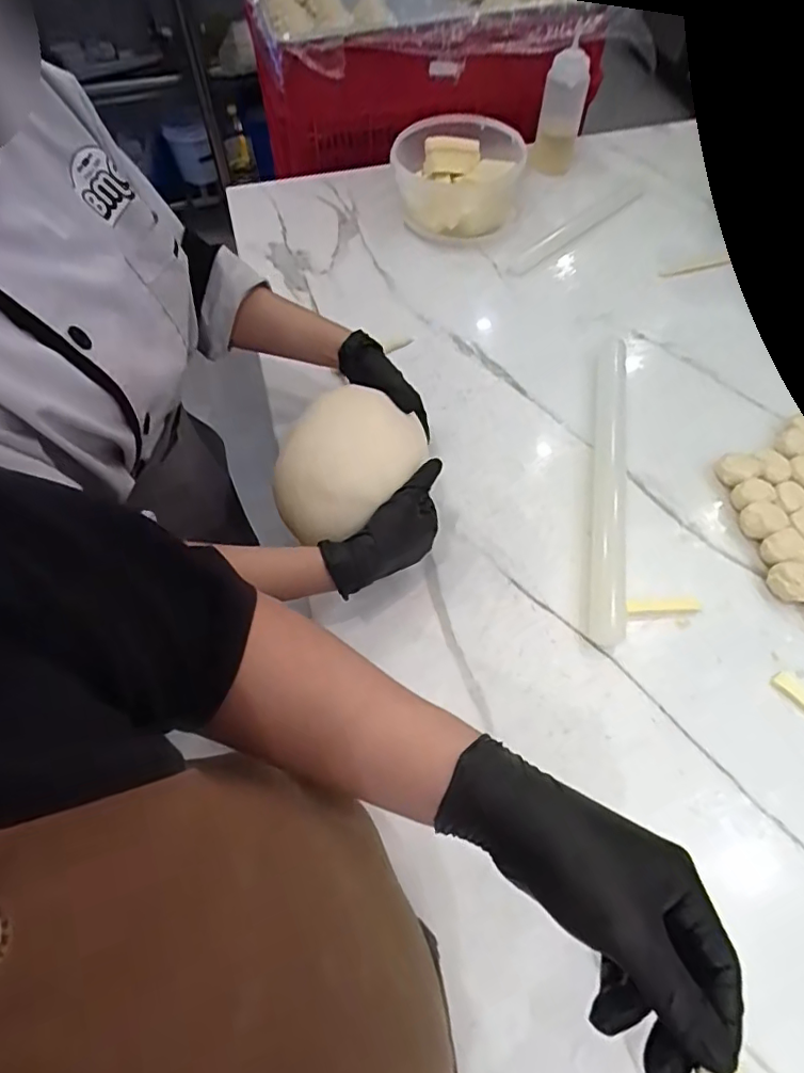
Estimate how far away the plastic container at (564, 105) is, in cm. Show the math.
Edge pixels: (577, 34), (546, 174)
Real size ≈ 22.2 cm
Size in pixels = √((577 - 546)² + (174 - 34)²) = 143 px
Focal length ≈ 590 px
Distance from the camera = focal length × real size / size in pixels = 590 × 22.2 / 143 = 91.6 cm
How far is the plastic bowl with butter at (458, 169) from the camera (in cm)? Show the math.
Edge pixels: (390, 161), (526, 161)
Real size ≈ 20.6 cm
Size in pixels = 526 - 390 = 136 px
Distance from the camera = focal length × real size / size in pixels = 590 × 20.6 / 136 = 89.4 cm
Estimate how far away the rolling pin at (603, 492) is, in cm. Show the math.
Edge pixels: (605, 340), (603, 648)
Real size ≈ 34.8 cm
Size in pixels = √((605 - 603)² + (648 - 340)²) = 308 px
Distance from the camera = focal length × real size / size in pixels = 590 × 34.8 / 308 = 66.7 cm
